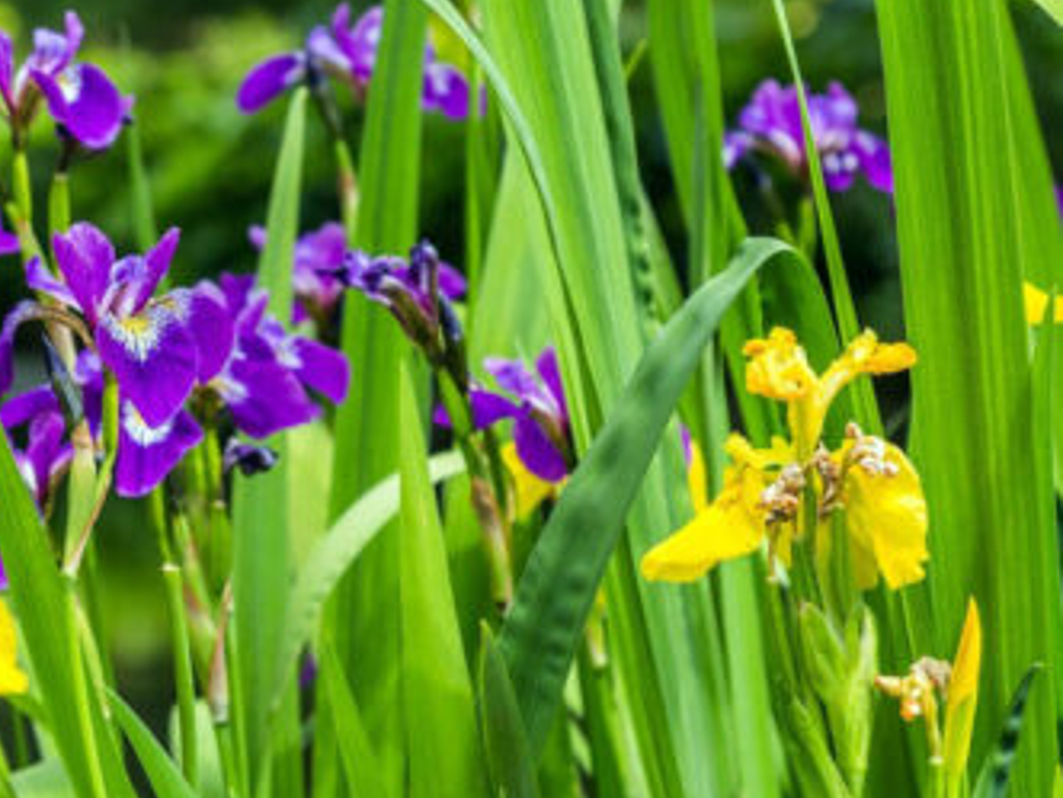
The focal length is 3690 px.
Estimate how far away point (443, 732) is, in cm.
118.5
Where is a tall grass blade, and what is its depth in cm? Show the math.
Location: (270, 488)
Opposite edges: (251, 770), (296, 91)
Size in pixels = √((296 − 251)² + (770 − 91)²) = 680 px
Real size ≈ 27.2 cm
Depth = focal length × real size / size in pixels = 3690 × 27.2 / 680 = 147.6 cm
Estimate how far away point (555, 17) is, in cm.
121.8
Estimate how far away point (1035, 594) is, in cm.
117.5
